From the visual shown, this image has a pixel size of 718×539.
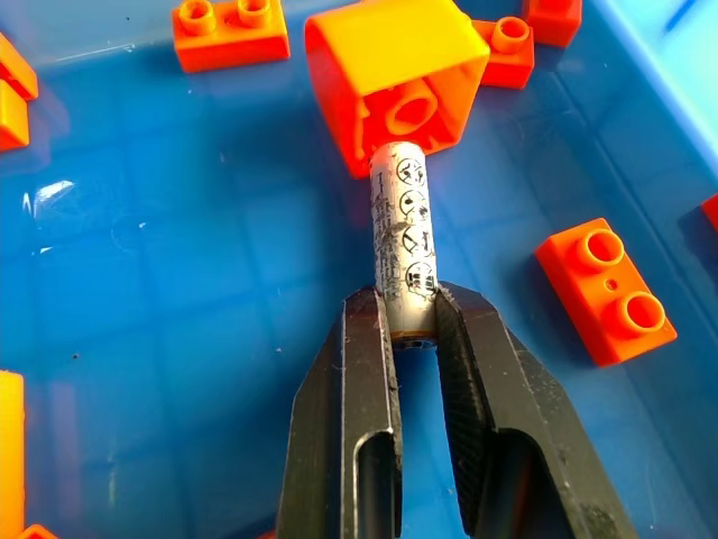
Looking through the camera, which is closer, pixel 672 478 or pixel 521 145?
pixel 672 478

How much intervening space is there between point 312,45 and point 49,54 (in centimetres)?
9.1

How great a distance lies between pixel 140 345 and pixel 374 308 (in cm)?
6.3

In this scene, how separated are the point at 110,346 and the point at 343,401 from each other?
7.4 cm

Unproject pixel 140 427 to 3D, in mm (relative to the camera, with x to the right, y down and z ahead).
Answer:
(-50, 37, 103)

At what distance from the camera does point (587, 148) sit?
0.428 ft

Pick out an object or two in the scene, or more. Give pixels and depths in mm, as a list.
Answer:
- orange block [393, 79]: 98 mm
- battery [403, 238]: 98 mm

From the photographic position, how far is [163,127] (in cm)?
13.2

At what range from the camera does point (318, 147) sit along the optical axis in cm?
12.9

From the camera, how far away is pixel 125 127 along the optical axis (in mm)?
132

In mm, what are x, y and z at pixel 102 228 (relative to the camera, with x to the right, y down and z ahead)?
(-68, -11, 120)

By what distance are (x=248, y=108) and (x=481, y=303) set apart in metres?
0.094

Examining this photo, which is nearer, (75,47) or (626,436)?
(626,436)

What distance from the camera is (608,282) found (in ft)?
0.345

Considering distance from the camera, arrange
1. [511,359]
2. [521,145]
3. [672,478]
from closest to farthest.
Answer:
1. [511,359]
2. [672,478]
3. [521,145]

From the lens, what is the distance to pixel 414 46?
3.96 inches

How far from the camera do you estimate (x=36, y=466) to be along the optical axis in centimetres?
9.9

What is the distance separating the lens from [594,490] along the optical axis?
0.173 ft
